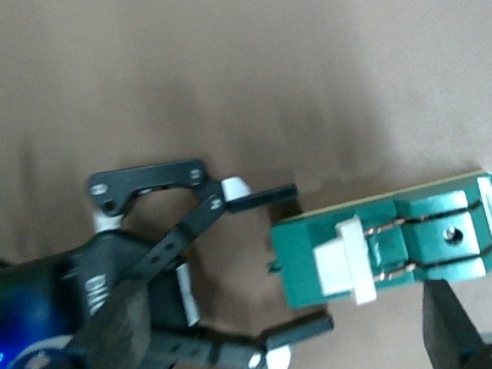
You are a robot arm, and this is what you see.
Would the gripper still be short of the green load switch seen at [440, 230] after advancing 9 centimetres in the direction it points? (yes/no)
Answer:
no
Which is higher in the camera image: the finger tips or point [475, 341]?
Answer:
the finger tips
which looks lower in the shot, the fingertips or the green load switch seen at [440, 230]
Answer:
the fingertips
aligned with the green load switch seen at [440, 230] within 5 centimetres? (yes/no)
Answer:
no
